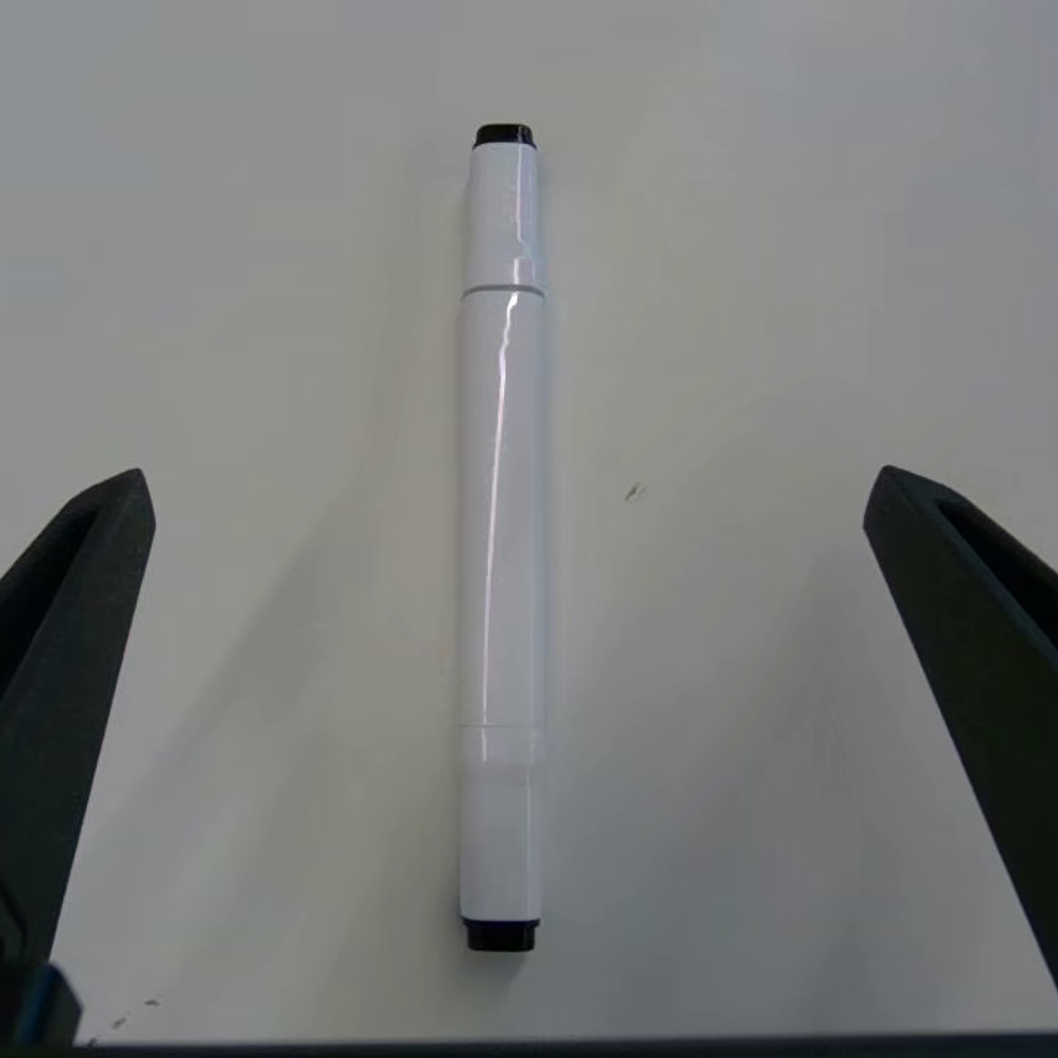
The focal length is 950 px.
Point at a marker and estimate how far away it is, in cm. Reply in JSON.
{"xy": [504, 284], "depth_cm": 17.9}
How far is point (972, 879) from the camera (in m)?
0.16
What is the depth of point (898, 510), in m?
0.11
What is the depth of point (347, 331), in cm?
19.3
